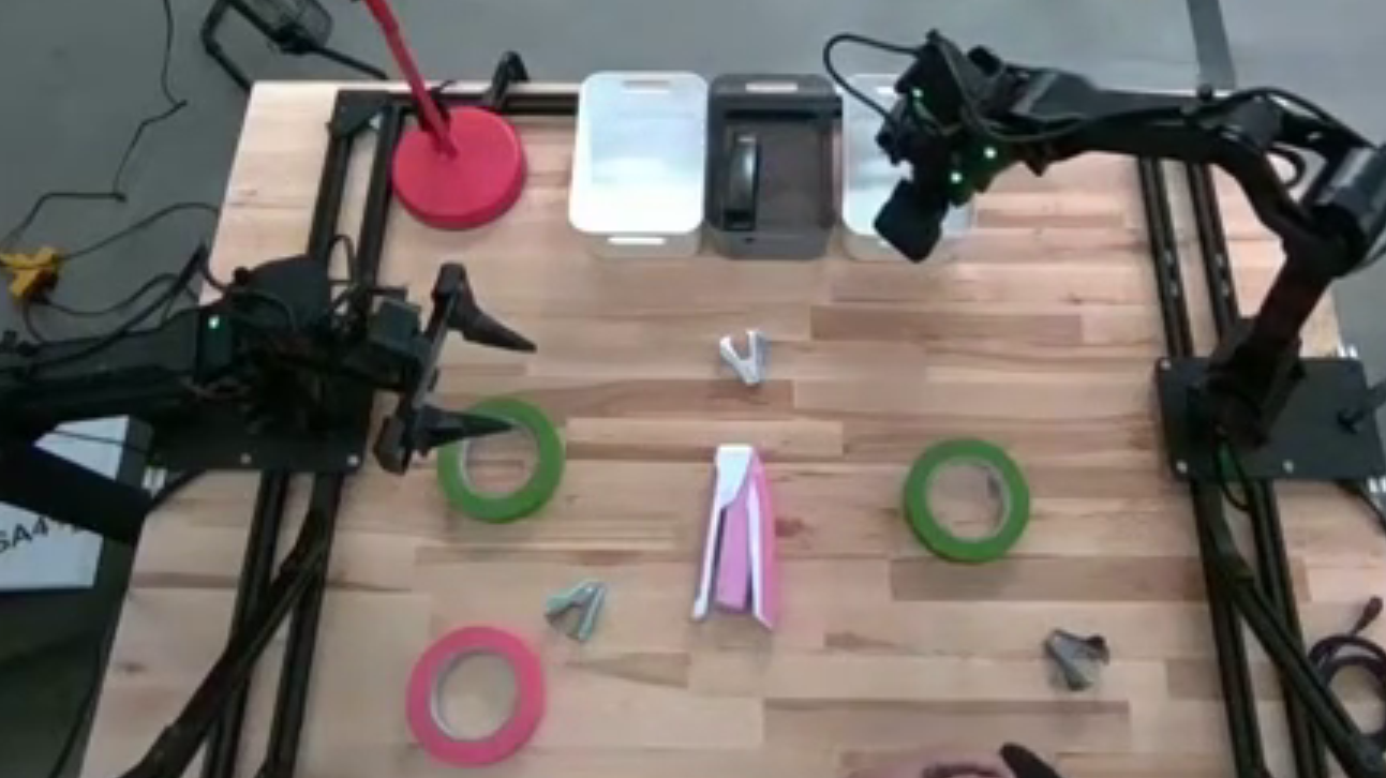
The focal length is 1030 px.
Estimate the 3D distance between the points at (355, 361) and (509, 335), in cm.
12.8
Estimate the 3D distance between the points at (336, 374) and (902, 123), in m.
0.56
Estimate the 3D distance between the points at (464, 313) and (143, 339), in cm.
26.3
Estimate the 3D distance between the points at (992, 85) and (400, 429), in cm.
58.0
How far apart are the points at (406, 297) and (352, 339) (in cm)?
7.1
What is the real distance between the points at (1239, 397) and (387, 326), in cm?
73.5
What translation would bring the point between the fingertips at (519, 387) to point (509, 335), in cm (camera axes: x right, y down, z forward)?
-1.1, -4.4, 1.1
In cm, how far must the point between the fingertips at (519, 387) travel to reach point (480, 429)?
5.0
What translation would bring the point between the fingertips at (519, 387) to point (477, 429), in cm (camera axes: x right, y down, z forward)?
-2.9, 3.2, -2.8
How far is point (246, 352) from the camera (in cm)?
82.7
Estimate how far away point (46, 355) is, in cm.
84.7
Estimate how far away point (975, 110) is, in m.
0.89
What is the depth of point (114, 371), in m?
0.84
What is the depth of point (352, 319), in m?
0.87
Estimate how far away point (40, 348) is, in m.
0.85
